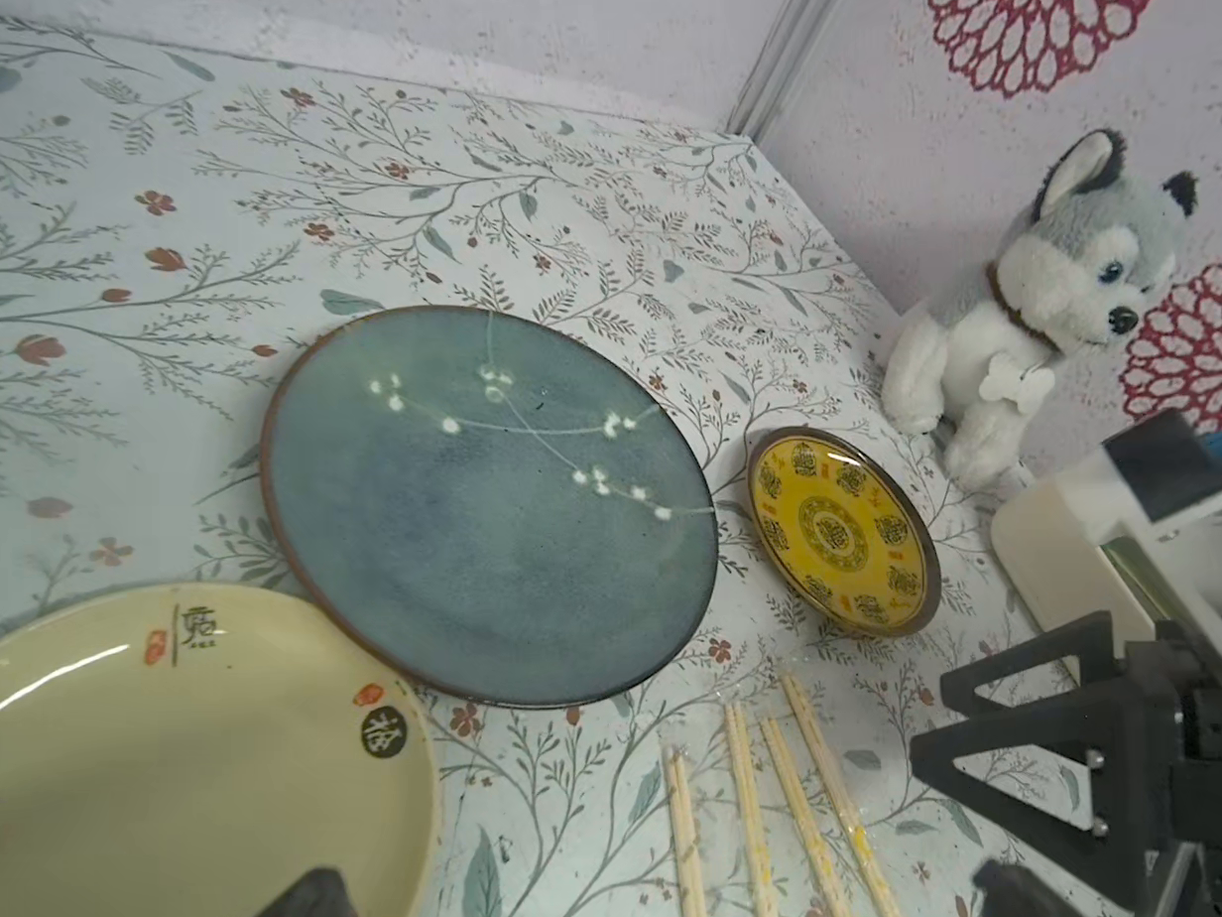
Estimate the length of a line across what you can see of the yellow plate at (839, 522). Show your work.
True size ≈ 15.0 cm
Edge pixels: (757, 447), (928, 619)
Apparent size = √((928 − 757)² + (619 − 447)²) = 243 px
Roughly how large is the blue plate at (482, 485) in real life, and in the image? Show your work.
True size ≈ 20.2 cm
Edge pixels: (274, 399), (703, 614)
Apparent size = √((703 − 274)² + (614 − 399)²) = 480 px
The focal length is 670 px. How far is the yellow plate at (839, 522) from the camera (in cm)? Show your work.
Distance = focal length × true size / apparent size = 670 × 15.0 / 243 = 41.4 cm
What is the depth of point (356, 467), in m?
0.28
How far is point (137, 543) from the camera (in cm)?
24.4
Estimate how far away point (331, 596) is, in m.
0.24
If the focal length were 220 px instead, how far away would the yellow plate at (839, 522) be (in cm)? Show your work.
Distance = focal length × true size / apparent size = 220 × 15.0 / 243 = 13.6 cm
